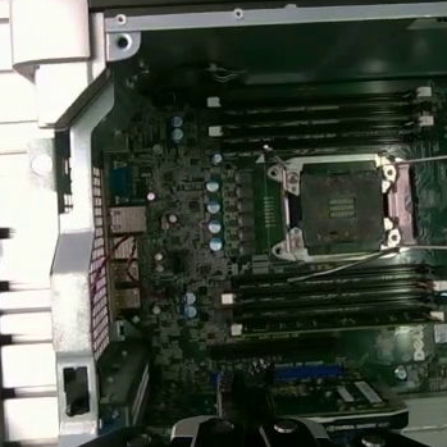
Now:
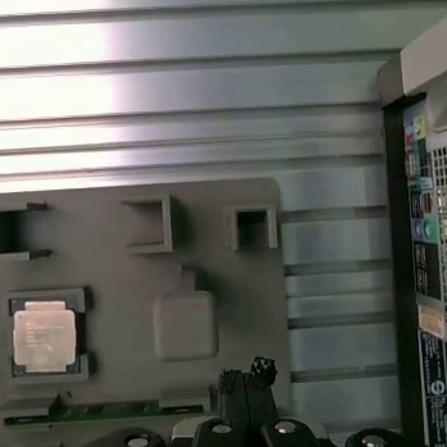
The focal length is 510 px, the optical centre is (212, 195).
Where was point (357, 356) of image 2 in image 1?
hidden
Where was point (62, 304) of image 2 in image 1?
out of view
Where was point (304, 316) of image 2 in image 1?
[15, 333]
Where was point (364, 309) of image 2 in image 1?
hidden
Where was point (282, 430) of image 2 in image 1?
on the gripper
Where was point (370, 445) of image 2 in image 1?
on the gripper
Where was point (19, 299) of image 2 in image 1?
out of view
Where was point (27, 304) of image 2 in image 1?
out of view
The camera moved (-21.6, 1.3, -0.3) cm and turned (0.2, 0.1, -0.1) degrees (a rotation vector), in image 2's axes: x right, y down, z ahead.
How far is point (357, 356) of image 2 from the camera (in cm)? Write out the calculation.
Same point in image 1: hidden, so can't triangulate
Depth by eye ~ 37.9 cm
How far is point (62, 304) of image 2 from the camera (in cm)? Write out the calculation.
Same point in image 1: out of view, so can't triangulate
Depth by eye ~ 35.5 cm
